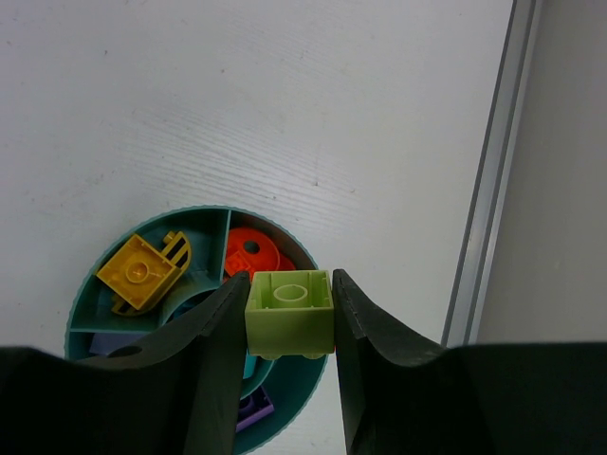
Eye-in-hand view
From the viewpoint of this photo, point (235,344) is 109 millimetres away.
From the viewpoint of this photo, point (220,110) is 306 millimetres away.
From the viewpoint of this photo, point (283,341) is 133 millimetres away.
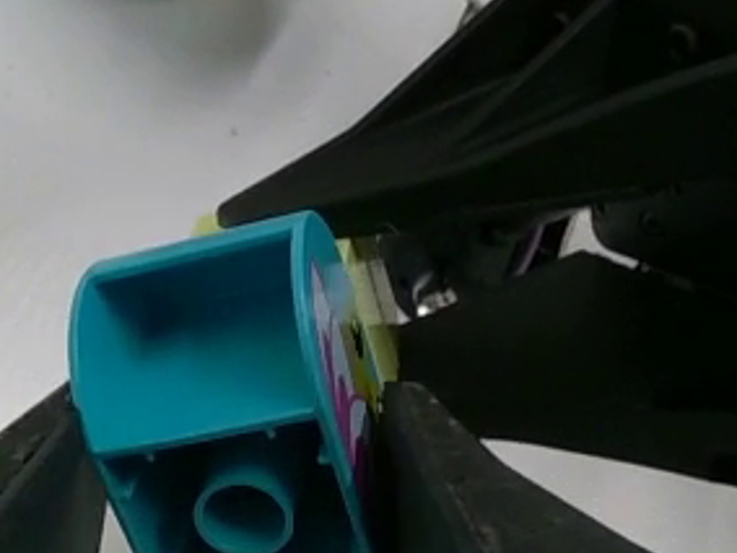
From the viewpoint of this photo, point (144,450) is 125 millimetres away.
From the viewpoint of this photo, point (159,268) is 131 millimetres away.
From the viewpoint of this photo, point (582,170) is 151 millimetres away.
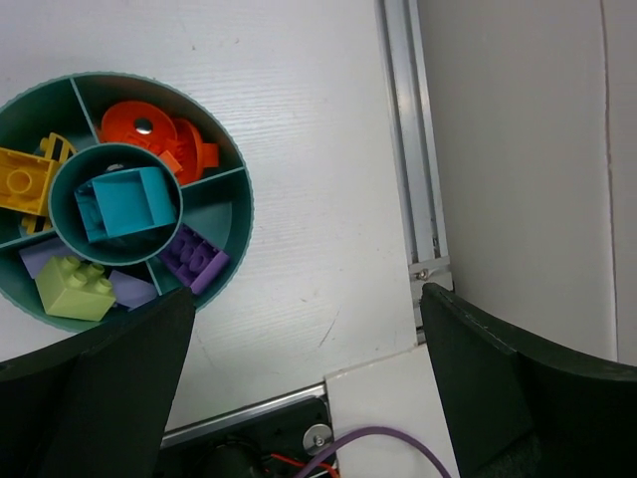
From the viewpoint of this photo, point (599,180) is 306 millimetres away.
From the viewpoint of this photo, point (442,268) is 443 millimetres away.
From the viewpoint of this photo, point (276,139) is 344 millimetres away.
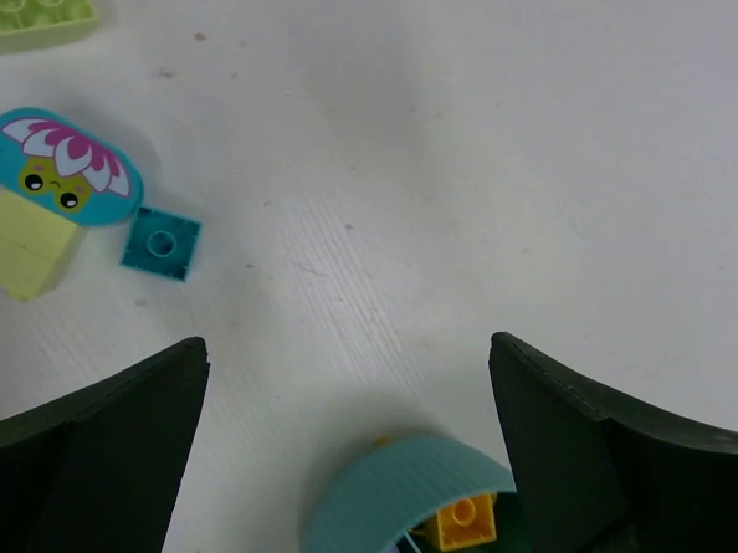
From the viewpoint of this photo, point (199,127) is 261 millimetres away.
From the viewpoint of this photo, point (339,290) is 296 millimetres away.
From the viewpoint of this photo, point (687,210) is 395 millimetres away.
